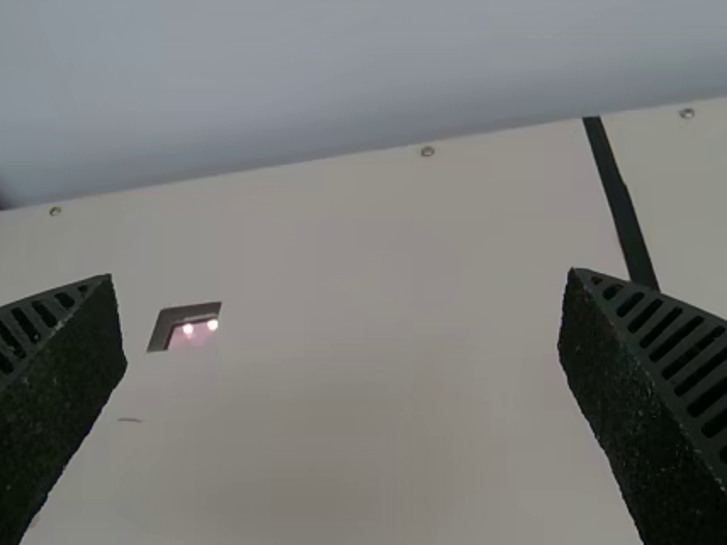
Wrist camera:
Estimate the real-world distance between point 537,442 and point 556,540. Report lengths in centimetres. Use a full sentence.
Going straight from point 537,442 to point 556,540 covers 6.8 centimetres.
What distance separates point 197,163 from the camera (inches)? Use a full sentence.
Along the camera's viewing axis, point 197,163 is 32.0 inches out.
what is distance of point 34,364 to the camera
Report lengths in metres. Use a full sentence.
The range from the camera to point 34,364 is 0.093 metres.
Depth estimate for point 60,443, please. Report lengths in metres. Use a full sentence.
Measured from the camera, point 60,443 is 0.100 metres away.
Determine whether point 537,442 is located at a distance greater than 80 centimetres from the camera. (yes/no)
no
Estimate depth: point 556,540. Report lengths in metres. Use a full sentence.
The camera is separated from point 556,540 by 0.392 metres.
